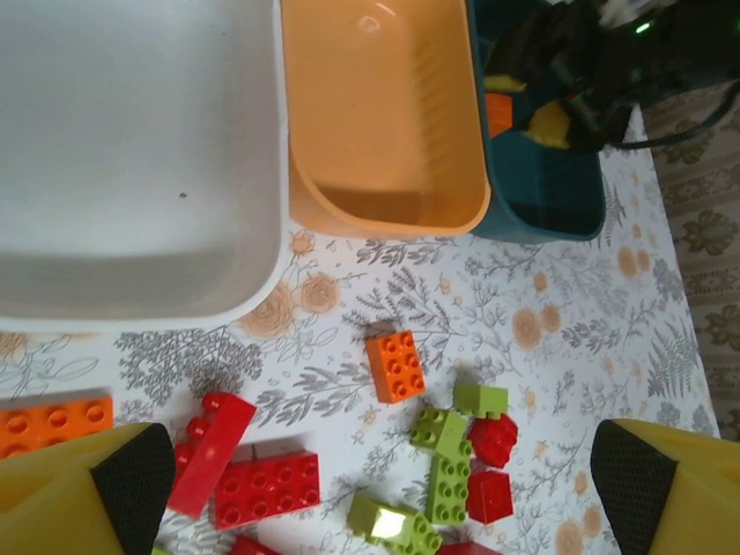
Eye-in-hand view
### Estimate the square orange brick at 393,365's real width, not how big it looks in the image. Give it in cm.
3.8 cm

### Which lies at a shorter distance from the camera: the square orange brick at 393,365 or the long orange brick at 53,424?
the long orange brick

### Depth estimate for the orange dish, please. Give it in cm.
38.0 cm

